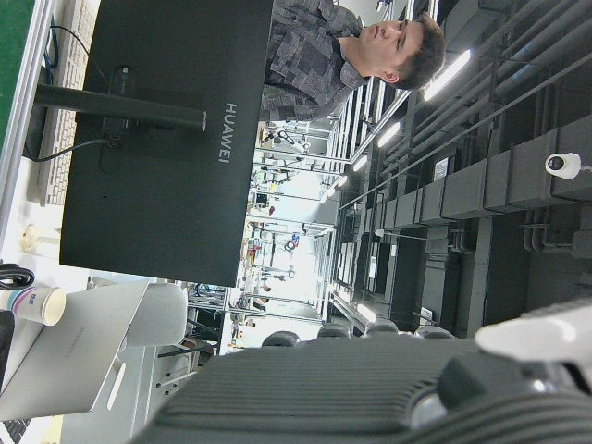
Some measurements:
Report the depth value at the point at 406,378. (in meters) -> roughly 0.089 meters
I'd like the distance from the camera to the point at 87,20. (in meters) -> roughly 0.824 meters
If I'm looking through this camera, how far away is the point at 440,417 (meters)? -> roughly 0.070 meters
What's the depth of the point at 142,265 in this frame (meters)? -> roughly 0.748 meters
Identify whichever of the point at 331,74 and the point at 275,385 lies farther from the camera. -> the point at 331,74
